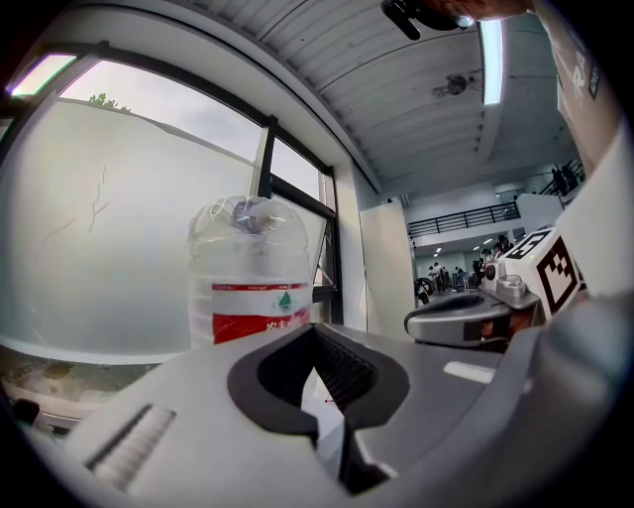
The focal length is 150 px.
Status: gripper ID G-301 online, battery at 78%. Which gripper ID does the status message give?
The gripper ID is G-301.
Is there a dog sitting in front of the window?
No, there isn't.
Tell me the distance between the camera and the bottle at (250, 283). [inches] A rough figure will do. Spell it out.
eight inches
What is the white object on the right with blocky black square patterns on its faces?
It looks like a cube covered with visual tracking markers.
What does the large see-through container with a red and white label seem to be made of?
Clear plastic
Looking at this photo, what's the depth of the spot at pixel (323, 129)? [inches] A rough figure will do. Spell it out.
forty-nine inches
